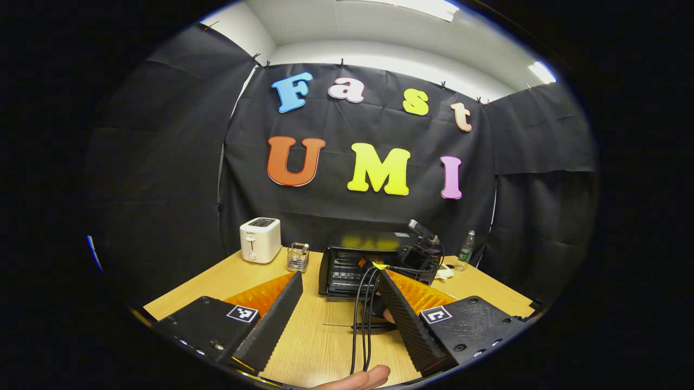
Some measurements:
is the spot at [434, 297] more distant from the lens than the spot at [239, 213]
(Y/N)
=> N
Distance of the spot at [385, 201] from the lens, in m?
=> It's 0.841 metres away.
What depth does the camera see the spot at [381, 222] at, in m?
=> It's about 0.840 metres away.
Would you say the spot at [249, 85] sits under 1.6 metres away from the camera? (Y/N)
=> Y
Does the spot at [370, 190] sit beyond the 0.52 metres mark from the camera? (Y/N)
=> Y
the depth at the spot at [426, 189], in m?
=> The spot at [426, 189] sits about 0.855 metres away.
